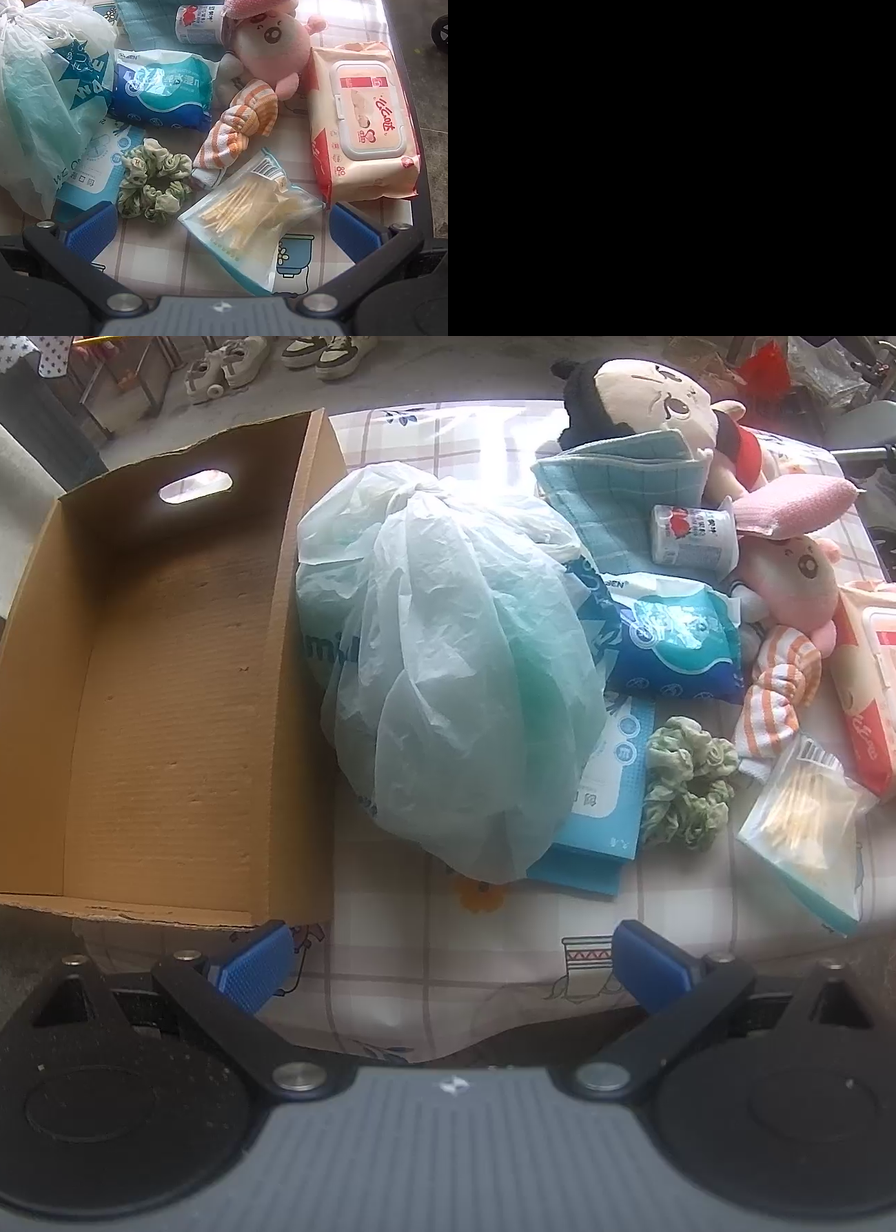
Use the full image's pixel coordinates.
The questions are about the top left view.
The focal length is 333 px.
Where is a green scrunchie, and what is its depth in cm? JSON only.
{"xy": [153, 181], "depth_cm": 34.5}
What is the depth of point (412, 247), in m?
0.084
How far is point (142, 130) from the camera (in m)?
0.378
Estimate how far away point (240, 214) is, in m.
0.318
